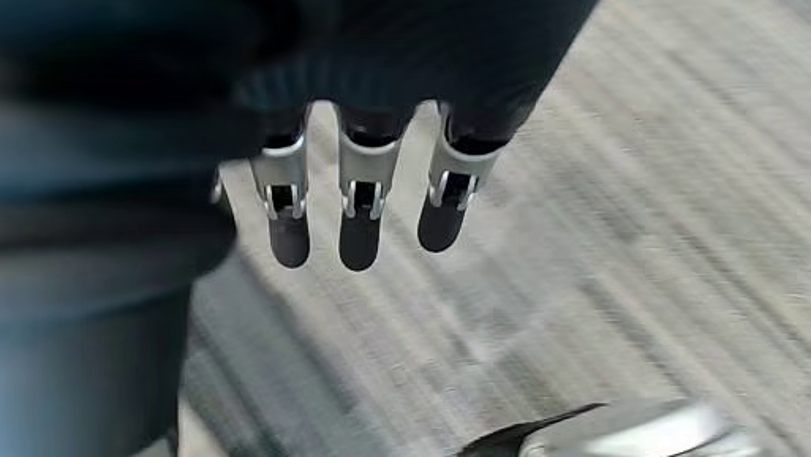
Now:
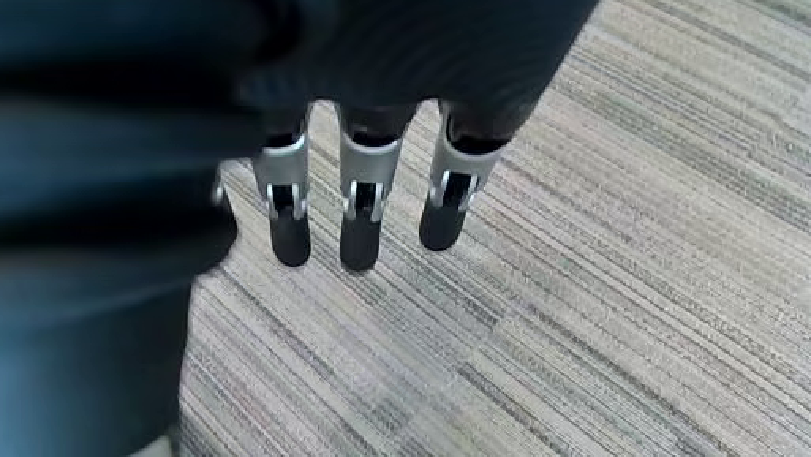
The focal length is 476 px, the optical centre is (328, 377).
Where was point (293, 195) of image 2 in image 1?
on the gripper
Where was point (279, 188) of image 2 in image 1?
on the gripper
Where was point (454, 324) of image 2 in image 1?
[582, 237]
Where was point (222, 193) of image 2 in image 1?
on the gripper
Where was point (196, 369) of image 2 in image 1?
hidden
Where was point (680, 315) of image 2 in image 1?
out of view
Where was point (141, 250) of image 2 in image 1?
on the gripper
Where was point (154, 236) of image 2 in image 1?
on the gripper
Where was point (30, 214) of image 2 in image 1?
on the gripper
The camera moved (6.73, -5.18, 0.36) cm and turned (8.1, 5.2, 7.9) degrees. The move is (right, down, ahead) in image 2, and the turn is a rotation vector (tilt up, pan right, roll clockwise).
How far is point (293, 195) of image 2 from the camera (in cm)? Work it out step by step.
In image 1: it moves with the camera, so can't triangulate
Depth ≈ 15.4 cm
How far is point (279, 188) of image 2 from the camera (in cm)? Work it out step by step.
In image 1: it moves with the camera, so can't triangulate
Depth ≈ 15.0 cm
